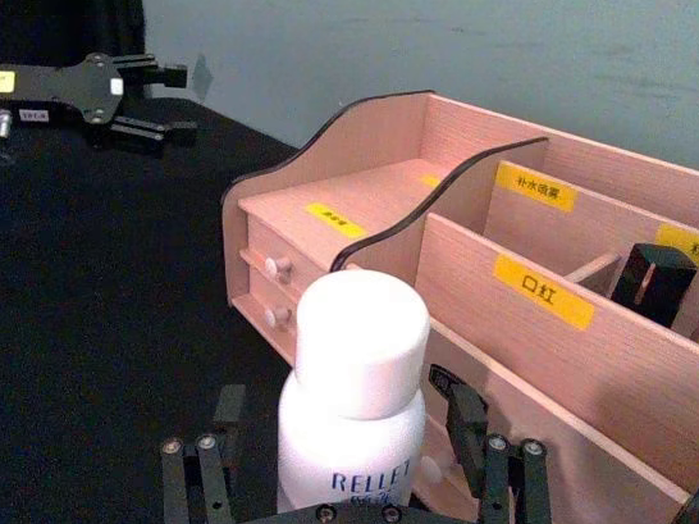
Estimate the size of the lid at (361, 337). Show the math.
Actual size ≈ 4.0 cm
Edges: (358, 418), (365, 271)
Apparent size = √((365 - 358)² + (418 - 271)²) = 147 px
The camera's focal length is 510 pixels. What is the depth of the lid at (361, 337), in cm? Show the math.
Depth = focal length · actual size / apparent size = 510 · 4.0 / 147 = 13.9 cm
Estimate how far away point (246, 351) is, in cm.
32.8
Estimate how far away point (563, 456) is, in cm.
17.6
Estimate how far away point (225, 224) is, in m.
0.336
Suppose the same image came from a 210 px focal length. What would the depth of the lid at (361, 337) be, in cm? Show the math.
Depth = focal length · actual size / apparent size = 210 · 4.0 / 147 = 5.7 cm
